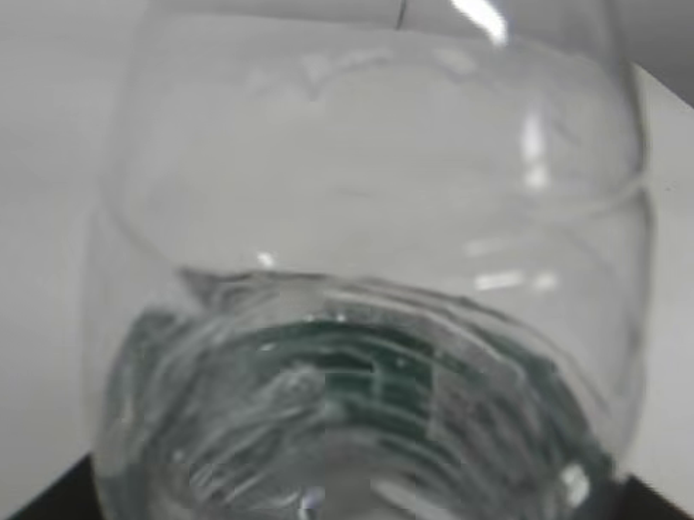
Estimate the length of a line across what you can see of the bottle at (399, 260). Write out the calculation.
True size ~ 24.9 cm
Opposite edges: (88, 260), (648, 260)
Size in pixels = 648 - 88 = 560 px
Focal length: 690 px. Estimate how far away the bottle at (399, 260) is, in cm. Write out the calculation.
Depth = focal length * true size / size in pixels = 690 * 24.9 / 560 = 30.7 cm
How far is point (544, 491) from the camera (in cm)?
9.5
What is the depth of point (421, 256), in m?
0.313
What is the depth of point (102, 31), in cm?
55.2
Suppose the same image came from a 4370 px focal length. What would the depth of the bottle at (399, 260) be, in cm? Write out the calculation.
Depth = focal length * true size / size in pixels = 4370 * 24.9 / 560 = 194.3 cm
